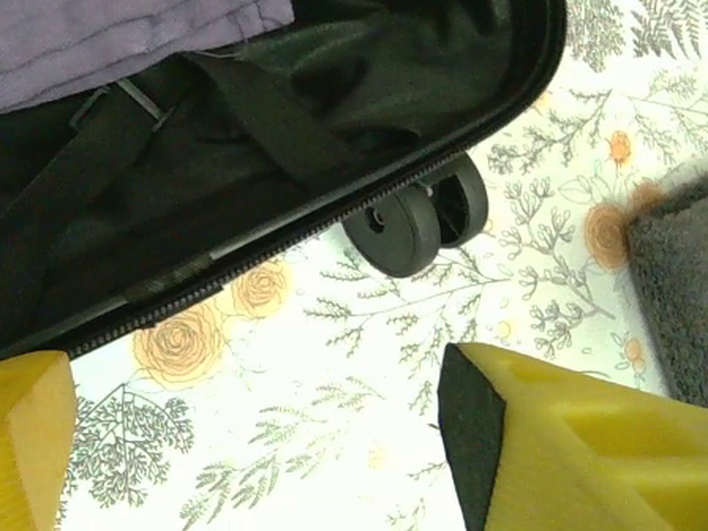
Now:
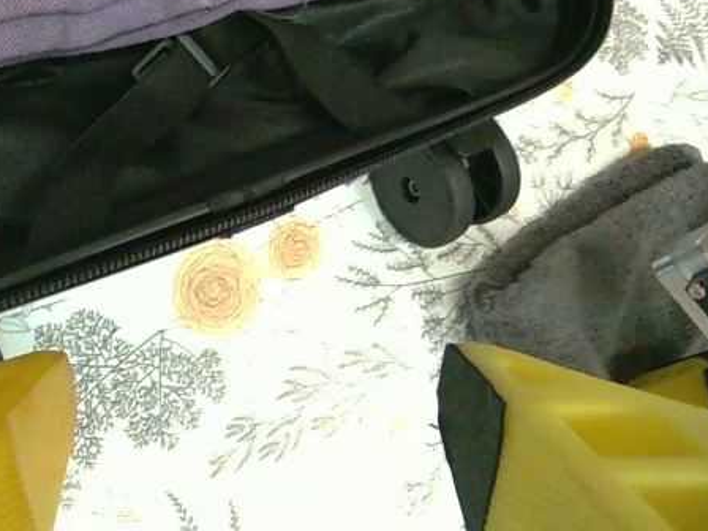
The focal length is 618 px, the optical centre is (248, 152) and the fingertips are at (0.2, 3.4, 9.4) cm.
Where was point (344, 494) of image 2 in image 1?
out of view
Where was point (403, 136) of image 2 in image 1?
[350, 192]
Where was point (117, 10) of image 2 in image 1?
[44, 64]
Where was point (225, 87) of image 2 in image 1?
[170, 130]
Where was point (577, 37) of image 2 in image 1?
[532, 60]
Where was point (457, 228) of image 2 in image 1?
[424, 257]
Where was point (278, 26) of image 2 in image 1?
[217, 68]
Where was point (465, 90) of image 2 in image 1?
[414, 133]
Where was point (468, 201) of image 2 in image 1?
[433, 231]
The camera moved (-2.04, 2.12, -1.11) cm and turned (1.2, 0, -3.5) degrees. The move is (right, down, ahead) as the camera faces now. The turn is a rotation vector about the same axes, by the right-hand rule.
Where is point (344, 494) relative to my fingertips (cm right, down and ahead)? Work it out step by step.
Match in image 1: out of view, so can't triangulate
Depth ≈ 27.5 cm
Right of the camera ≈ 4.3 cm
Down from the camera ≈ 15.4 cm
Offset = (right, down, depth) − fingertips = (4.3, 15.4, 27.5) − (0.2, 3.4, 9.4) = (4.1, 12.0, 18.1) cm
Between the fingers? no
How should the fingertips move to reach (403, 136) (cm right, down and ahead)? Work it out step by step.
Match in image 1: (350, 192)
Lens distortion: small
With the camera's turn undone = (350, 192) rotated by (-1.2, 0, 3.5) degrees = (347, 211)
Parallax in y = 211 − 136 = 75 px
Pixels from centre = 211 − 152 = 59 px
Depth = (focal length × move down − pixels from centre × move ahead) / parallax = (618 × 2.12 − 59 × (-1.11)) / 75 = (1310.16 − (-65.49)) / 75 = 1375.65 / 75 = 18.3 cm
Right of the camera = (x − centre x) × depth / focal length = (403 − 248) × 18.3 / 618 = 4.6 cm
Down from the camera = (y − centre y) × depth / focal length = (136 − 152) × 18.3 / 618 = -0.5 cm
Offset = (right, down, depth) − fingertips = (4.6, -0.5, 18.3) − (0.2, 3.4, 9.4) = (4.4, -3.9, 8.9) cm
Between the fingers? no
